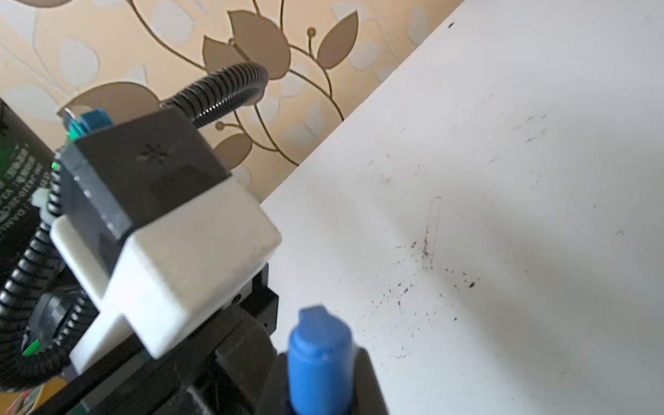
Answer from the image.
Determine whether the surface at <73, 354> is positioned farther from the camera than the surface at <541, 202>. no
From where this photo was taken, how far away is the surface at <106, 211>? 74 millimeters
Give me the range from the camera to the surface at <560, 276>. 306 millimeters
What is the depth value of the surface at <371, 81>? 717 millimeters
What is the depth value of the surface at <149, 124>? 85 millimeters
